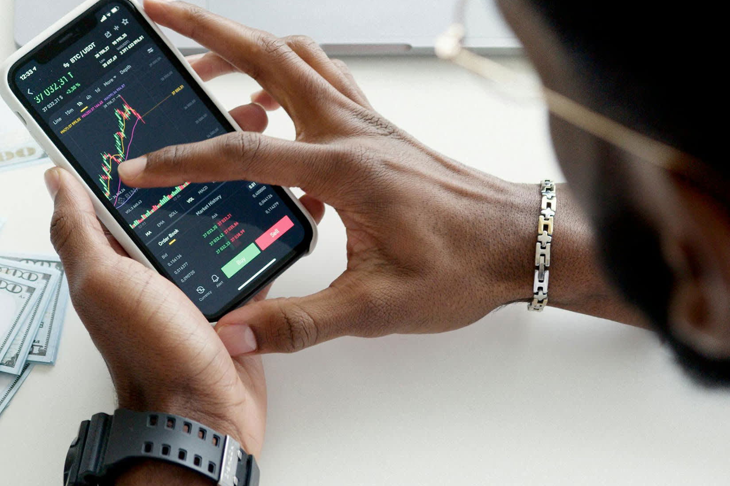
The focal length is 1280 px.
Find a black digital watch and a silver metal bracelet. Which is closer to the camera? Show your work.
Black digital watch: at (157, 445), depth ≈ 52.5 cm
Silver metal bracelet: at (544, 246), depth ≈ 58.6 cm
Compare the depths: 52.5 < 58.6
Answer: black digital watch
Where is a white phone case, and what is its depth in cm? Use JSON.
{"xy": [59, 155], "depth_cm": 57.7}
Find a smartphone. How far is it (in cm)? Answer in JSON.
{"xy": [138, 115], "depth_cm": 59.2}
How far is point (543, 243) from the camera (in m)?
0.587
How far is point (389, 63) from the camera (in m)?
0.670
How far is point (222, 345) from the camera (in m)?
0.559
